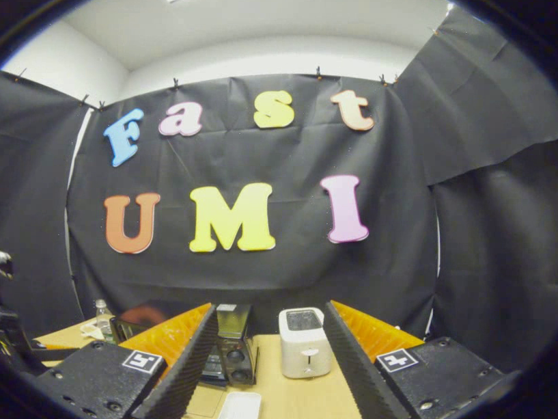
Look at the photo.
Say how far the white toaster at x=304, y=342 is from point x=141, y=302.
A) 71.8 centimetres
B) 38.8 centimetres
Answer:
A
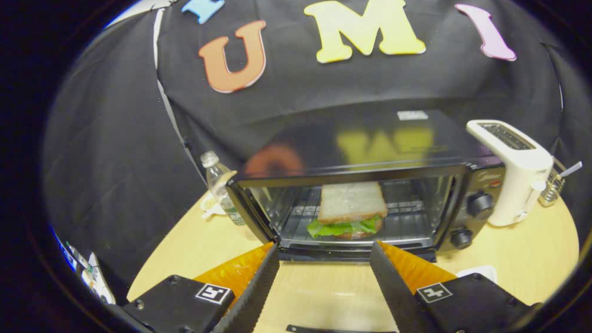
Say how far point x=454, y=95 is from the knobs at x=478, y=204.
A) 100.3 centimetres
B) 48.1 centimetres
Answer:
B
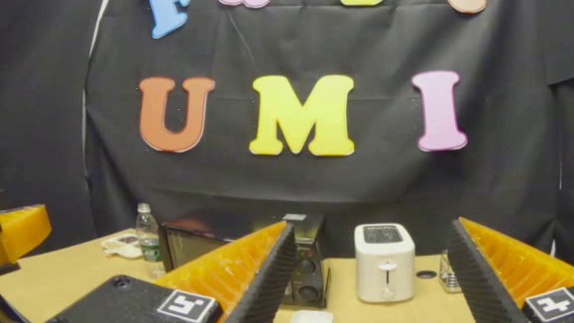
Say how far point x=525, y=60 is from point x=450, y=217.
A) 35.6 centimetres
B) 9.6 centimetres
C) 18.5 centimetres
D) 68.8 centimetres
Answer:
D
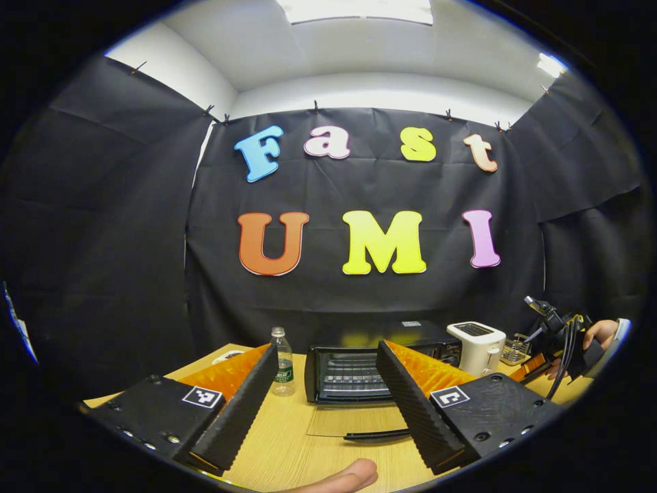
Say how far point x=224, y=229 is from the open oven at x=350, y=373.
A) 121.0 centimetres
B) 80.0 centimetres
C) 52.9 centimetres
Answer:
B
